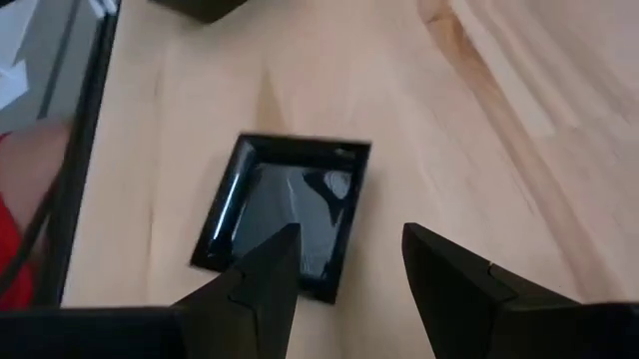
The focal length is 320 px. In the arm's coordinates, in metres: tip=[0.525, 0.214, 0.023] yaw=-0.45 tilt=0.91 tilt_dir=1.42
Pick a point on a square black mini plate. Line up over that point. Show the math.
Square black mini plate: pixel (294, 176)
Going straight down, the gripper lands at: (370, 251)
Error right in the picture ~ -0.030 m
Error up in the picture ~ 0.034 m
Picture right, in the arm's axes = (cos(yaw), sin(yaw)) = (cos(-0.45), sin(-0.45)) = (0.900, -0.435)
Picture up, in the arm's axes = (-sin(yaw), cos(yaw)) = (0.435, 0.900)
Move = error right * picture right + error up * picture up = -0.030 * (0.900, -0.435) + 0.034 * (0.435, 0.900) = (-0.012, 0.044) m
New position = tip + move = (0.525, 0.214) + (-0.012, 0.044) = (0.513, 0.258) m
Distance to move = sqrt((-0.012)**2 + 0.044**2) = 0.046 m
Lined up before moving (within 0.02 m)? 0.046 >= 0.02, so no
